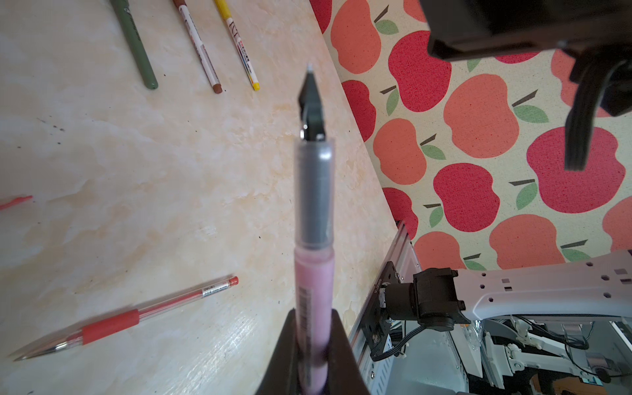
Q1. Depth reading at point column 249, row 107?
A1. The depth is 32.2 cm.

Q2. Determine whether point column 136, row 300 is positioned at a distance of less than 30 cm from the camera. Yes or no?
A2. yes

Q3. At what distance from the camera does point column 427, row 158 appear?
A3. Close to 62.8 cm.

